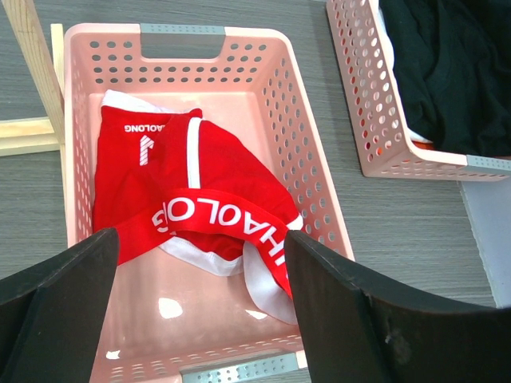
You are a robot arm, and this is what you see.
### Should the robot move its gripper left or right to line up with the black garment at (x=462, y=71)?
Right.

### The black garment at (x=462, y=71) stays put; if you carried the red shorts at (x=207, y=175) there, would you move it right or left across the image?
Right.

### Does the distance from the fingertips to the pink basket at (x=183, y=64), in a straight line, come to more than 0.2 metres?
Yes.

